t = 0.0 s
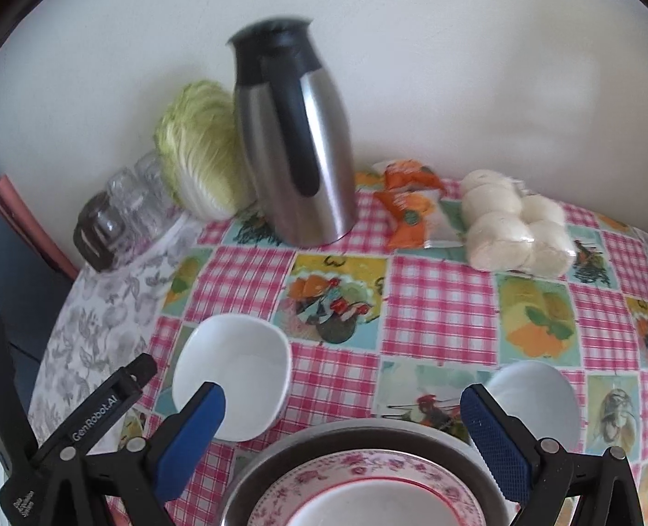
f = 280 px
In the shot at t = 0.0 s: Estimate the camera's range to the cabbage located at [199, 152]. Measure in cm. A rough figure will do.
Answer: Roughly 31 centimetres
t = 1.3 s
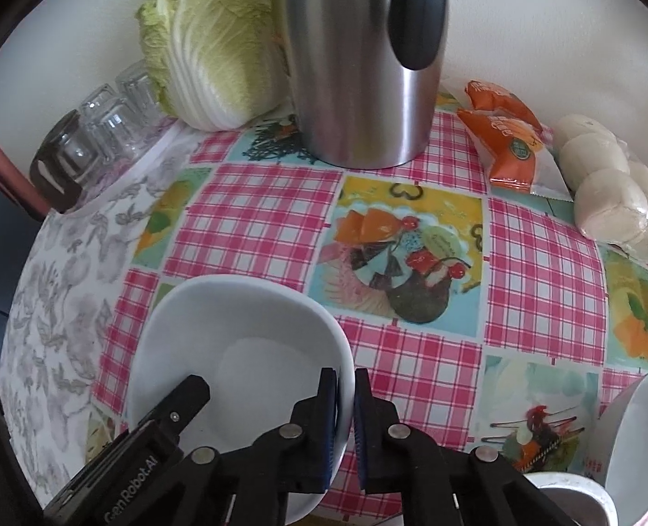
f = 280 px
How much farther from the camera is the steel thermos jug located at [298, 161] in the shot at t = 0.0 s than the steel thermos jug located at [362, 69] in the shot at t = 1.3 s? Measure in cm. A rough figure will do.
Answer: 7 centimetres
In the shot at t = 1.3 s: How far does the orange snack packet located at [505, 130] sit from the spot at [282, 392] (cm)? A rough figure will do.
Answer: Roughly 26 centimetres
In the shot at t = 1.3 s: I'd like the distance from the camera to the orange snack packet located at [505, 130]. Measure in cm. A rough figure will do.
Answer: Roughly 19 centimetres
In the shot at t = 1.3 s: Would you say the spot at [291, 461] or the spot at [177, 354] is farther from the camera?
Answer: The spot at [177, 354]
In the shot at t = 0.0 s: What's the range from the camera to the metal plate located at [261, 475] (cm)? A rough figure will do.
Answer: Roughly 16 centimetres
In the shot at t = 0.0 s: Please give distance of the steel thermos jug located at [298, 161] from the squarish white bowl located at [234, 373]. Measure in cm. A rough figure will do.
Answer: Roughly 22 centimetres
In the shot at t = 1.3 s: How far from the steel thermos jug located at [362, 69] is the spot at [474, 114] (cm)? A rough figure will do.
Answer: Roughly 13 centimetres
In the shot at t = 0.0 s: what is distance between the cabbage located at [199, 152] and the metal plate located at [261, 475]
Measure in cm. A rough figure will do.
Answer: Roughly 34 centimetres
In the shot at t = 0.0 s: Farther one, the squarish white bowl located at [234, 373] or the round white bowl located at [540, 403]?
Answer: The squarish white bowl
